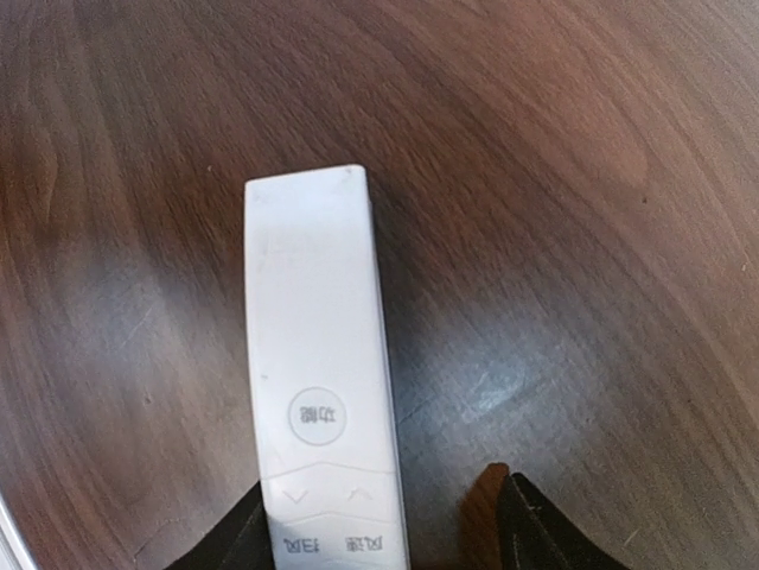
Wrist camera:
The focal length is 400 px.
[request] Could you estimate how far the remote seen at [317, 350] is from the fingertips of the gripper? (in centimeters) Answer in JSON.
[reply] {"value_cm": 4.6}
